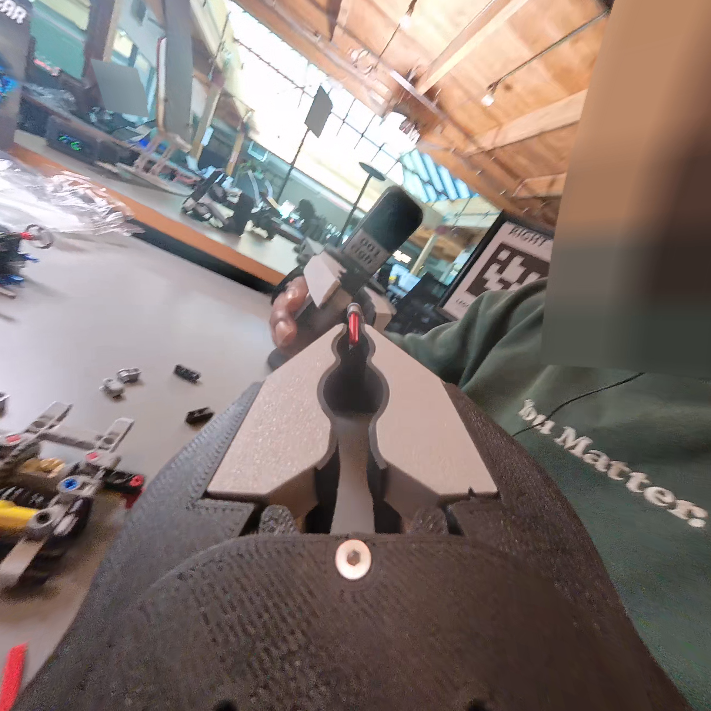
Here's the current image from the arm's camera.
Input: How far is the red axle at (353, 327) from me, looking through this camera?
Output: Roughly 0.133 m from the viewpoint.
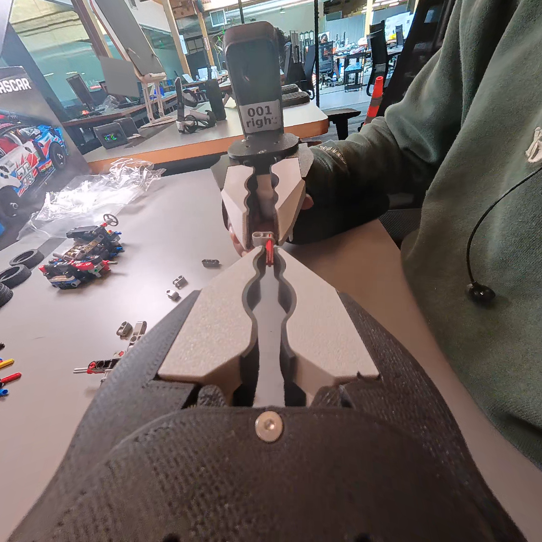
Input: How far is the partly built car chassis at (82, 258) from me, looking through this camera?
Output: Roughly 0.331 m from the viewpoint.
